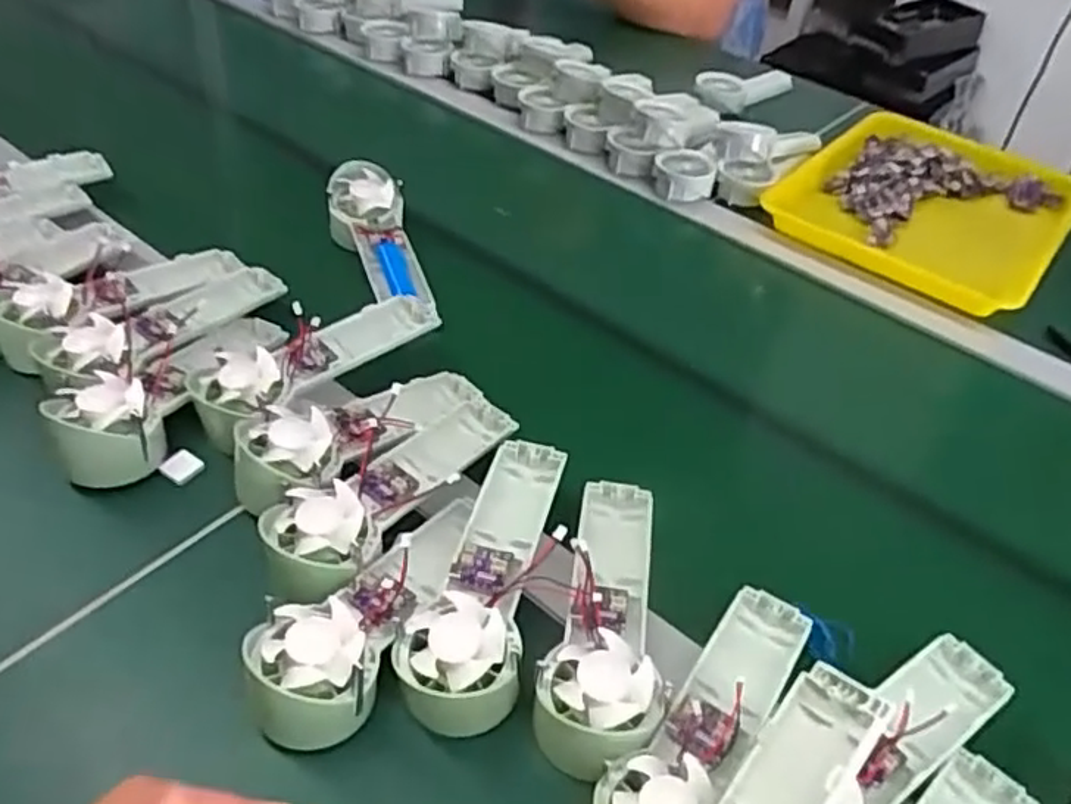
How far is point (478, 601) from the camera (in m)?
0.442
